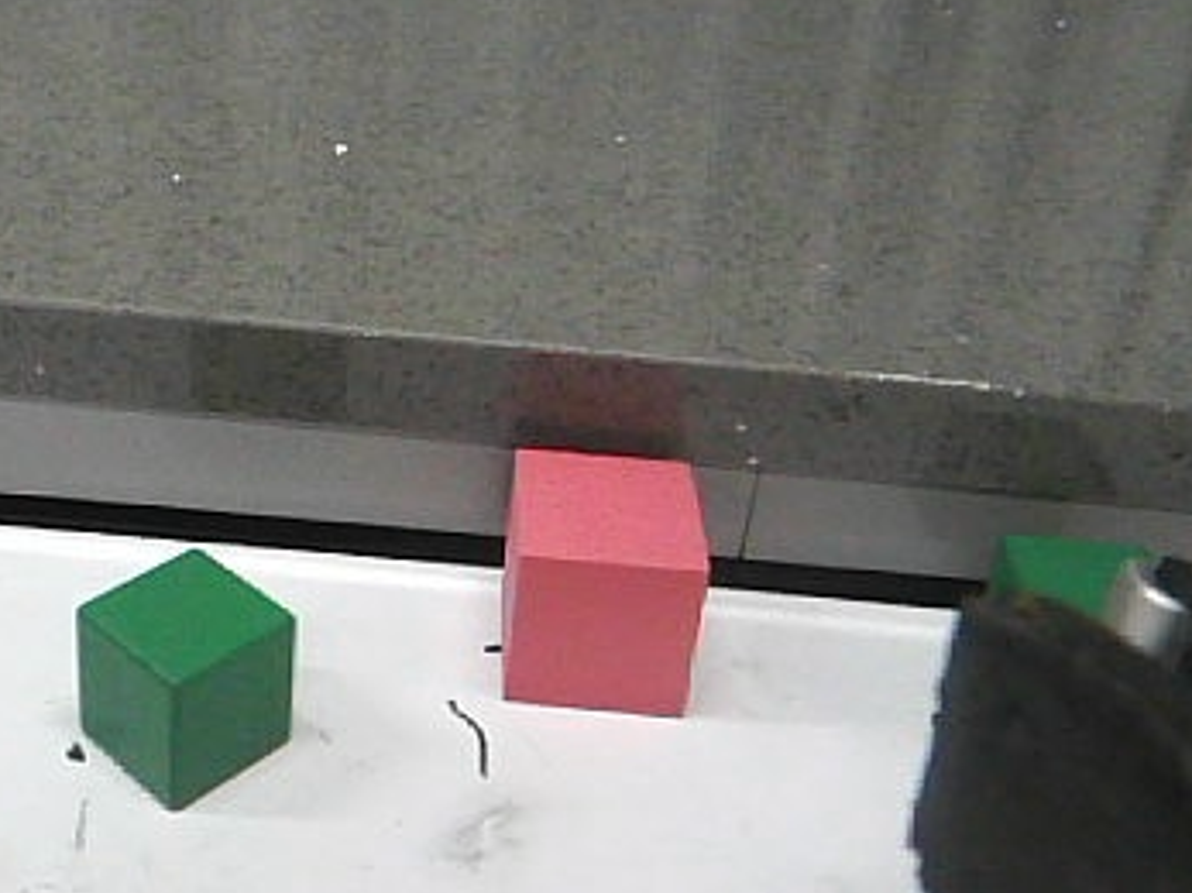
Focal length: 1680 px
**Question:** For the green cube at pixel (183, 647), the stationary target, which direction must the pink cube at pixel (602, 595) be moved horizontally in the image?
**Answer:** left

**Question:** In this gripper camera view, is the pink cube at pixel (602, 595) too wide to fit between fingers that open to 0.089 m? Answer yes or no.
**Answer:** no

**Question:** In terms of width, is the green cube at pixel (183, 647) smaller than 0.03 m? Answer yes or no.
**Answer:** no

